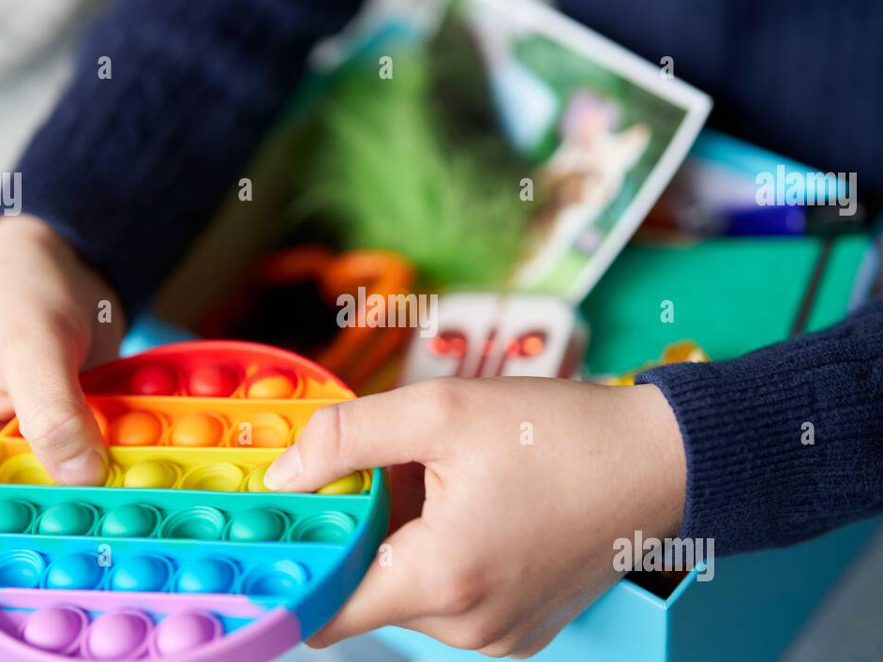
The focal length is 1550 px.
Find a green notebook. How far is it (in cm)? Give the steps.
Location: (720, 296)
Edge pixels: (589, 321), (871, 262)
Span in pixels = √((871 - 589)² + (321 - 262)²) = 288 px
True span ≈ 10.4 cm
Depth = focal length · true span / span in pixels = 1550 · 10.4 / 288 = 56.0 cm
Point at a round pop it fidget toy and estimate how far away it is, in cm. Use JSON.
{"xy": [163, 532], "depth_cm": 42.0}
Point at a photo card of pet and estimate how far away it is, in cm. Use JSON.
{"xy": [557, 122], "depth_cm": 58.1}
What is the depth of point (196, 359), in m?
0.467
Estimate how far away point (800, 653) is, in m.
0.562
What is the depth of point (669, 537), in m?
0.441
